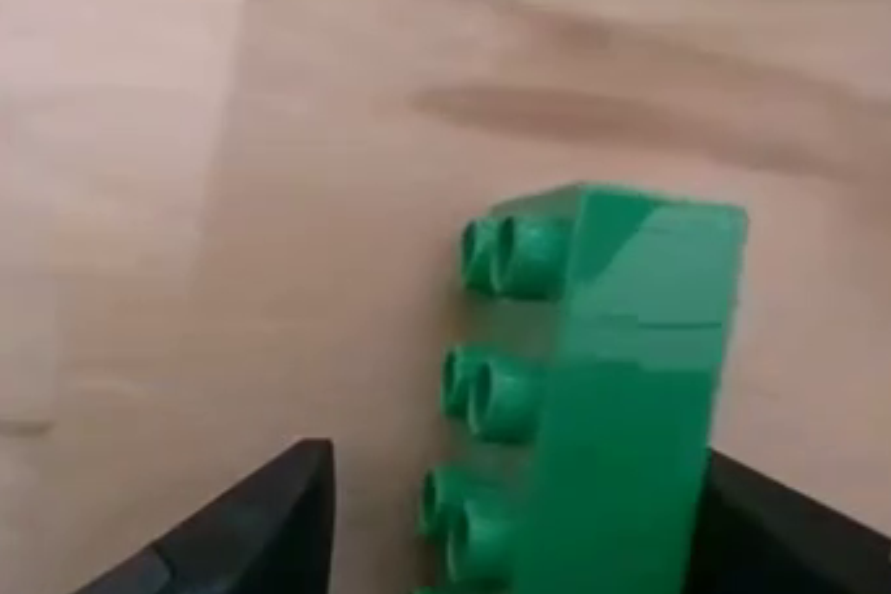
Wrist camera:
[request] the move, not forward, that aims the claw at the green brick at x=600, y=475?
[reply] right 0.3 in, up 0.4 in
